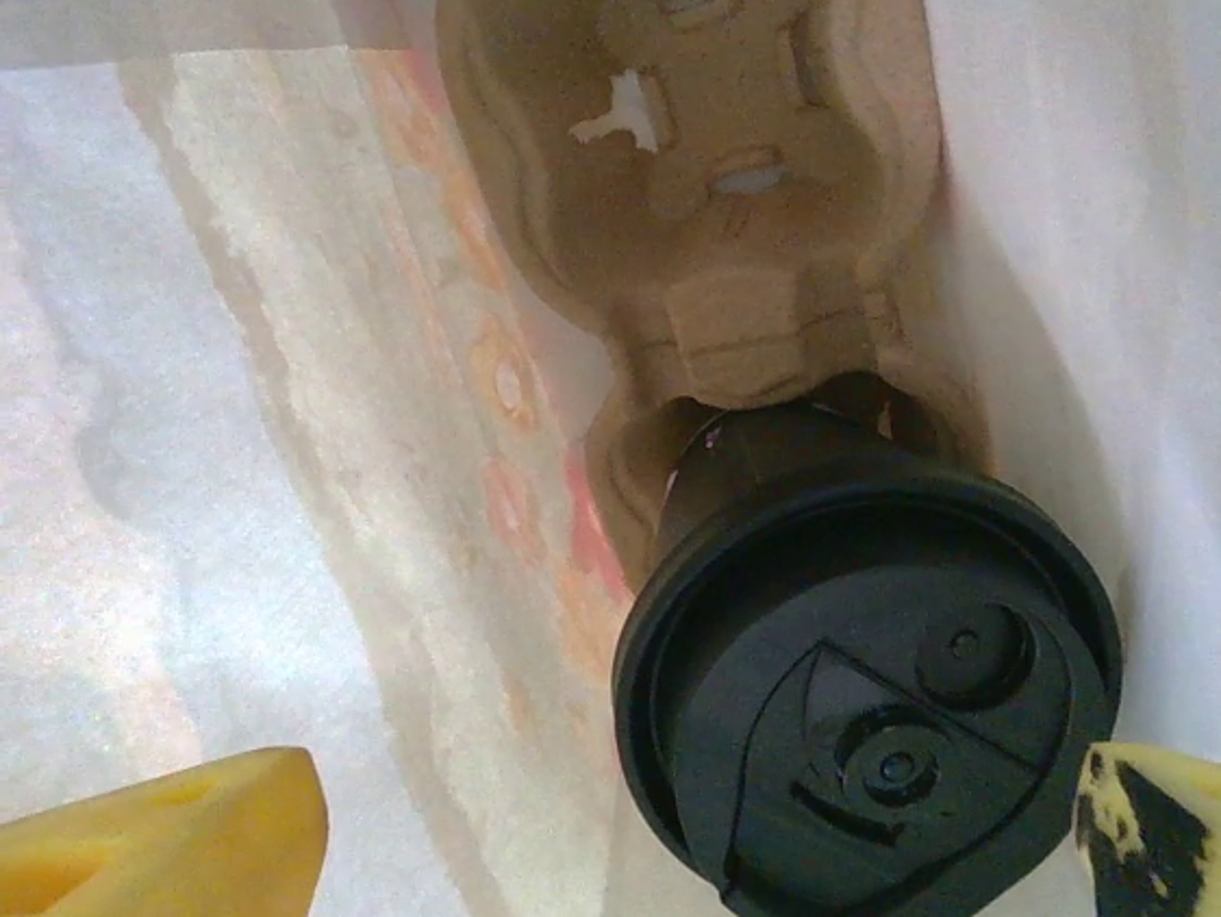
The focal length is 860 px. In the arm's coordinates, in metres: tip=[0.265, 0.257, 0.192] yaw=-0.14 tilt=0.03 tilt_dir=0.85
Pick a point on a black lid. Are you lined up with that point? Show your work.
Black lid: pixel (865, 670)
Where the gripper would land: (692, 567)
Error right in the image ≈ 0.026 m
Error up in the image ≈ -0.012 m
Image right, in the arm's axes = (cos(yaw), sin(yaw)) = (cos(-0.14), sin(-0.14)) = (0.990, -0.140)
Image up, in the arm's axes = (-sin(yaw), cos(yaw)) = (0.140, 0.990)
Move = error right × image right + error up × image up = 0.026 × (0.990, -0.140) + (-0.012) × (0.140, 0.990) = (0.024, -0.016) m
New position = tip + move = (0.265, 0.257) + (0.024, -0.016) = (0.289, 0.241) m
Length of the move = √(0.024² + (-0.016)²) = 0.029 m
Lined up (within 0.02 m)? 0.029 ≥ 0.02, so no
